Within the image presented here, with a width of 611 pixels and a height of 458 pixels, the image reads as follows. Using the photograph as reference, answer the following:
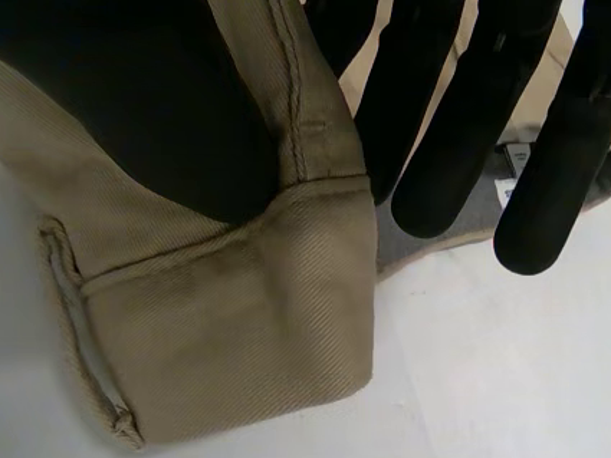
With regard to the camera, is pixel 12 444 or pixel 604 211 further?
pixel 604 211

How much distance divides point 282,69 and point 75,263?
73mm

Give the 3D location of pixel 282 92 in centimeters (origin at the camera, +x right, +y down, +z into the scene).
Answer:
(-0.4, -2.5, 10.7)

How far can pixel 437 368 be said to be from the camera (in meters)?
0.219

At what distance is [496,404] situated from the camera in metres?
0.234

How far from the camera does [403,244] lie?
0.227m

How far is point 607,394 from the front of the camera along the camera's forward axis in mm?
296

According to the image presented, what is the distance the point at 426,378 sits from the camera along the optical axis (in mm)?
213

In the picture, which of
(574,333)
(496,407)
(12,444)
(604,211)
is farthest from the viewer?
(604,211)

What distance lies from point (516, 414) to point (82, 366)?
185mm

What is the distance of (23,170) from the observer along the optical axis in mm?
143

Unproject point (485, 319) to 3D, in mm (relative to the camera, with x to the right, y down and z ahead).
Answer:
(81, 41, 250)

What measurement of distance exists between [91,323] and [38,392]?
0.019 metres

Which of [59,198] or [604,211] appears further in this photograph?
[604,211]

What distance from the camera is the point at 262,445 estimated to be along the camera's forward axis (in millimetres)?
162

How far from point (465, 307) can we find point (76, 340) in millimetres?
163

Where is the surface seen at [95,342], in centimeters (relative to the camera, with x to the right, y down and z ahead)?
(-5.1, 2.8, 14.1)

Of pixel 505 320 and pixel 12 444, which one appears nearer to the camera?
pixel 12 444

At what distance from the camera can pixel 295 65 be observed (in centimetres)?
10.7

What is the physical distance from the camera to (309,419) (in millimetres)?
175

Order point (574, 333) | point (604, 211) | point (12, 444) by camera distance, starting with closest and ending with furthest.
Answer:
point (12, 444) → point (574, 333) → point (604, 211)

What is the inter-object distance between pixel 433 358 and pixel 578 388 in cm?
11.4

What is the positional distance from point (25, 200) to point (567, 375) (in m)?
0.255
